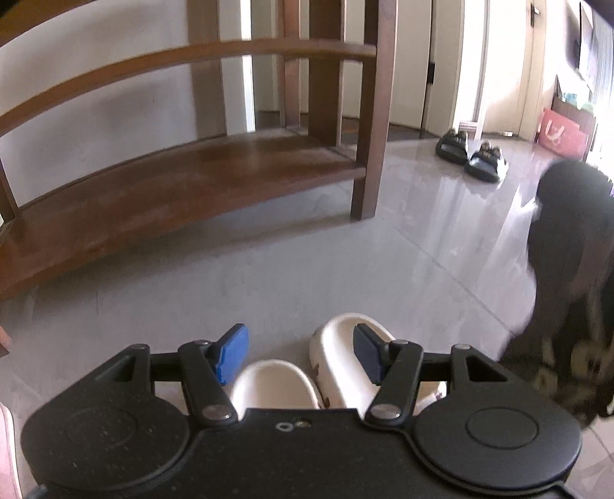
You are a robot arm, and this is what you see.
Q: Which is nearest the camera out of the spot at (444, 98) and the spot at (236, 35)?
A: The spot at (236, 35)
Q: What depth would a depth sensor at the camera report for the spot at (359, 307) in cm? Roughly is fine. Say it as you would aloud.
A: Thirty-three centimetres
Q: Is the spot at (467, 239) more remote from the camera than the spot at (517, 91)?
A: Nope
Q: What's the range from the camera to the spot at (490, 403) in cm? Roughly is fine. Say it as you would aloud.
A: Six centimetres
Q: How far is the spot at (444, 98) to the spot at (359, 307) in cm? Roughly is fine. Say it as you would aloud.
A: Ninety-nine centimetres
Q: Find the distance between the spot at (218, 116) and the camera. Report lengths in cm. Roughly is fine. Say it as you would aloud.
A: Fifty-seven centimetres
